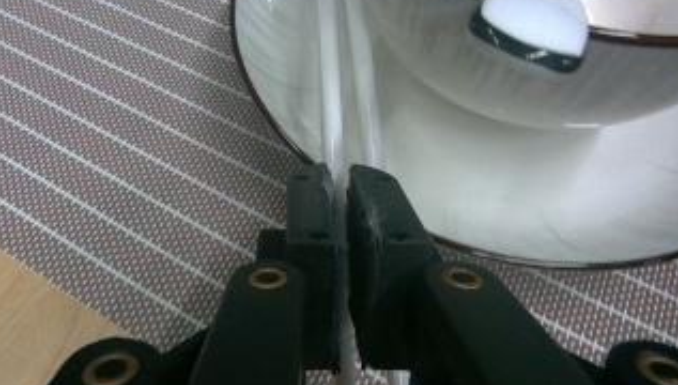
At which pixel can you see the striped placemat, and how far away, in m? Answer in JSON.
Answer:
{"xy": [54, 127], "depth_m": 0.157}

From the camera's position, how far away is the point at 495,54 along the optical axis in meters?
0.070

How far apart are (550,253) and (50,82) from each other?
0.583 ft

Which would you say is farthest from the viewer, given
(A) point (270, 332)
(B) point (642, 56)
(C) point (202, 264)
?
(C) point (202, 264)

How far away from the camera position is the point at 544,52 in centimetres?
6.9

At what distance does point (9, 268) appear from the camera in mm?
134

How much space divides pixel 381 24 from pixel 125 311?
0.111 metres

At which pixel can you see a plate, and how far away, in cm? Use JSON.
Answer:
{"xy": [505, 199], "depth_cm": 14.8}

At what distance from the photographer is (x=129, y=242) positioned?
0.141 metres

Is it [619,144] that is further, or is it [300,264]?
[619,144]

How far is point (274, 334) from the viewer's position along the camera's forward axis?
0.060 metres

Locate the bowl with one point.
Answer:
[589,52]

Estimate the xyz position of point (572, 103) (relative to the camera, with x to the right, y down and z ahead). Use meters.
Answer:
(0.053, -0.020, 0.112)

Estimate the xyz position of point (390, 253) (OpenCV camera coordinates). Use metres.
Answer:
(0.008, 0.010, 0.077)

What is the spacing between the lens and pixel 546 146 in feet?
0.521

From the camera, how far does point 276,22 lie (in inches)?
6.38

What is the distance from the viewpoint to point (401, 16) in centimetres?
11.6

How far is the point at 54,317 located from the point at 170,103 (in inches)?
3.20

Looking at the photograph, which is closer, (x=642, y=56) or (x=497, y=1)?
(x=497, y=1)

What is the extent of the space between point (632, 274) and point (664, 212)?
22mm
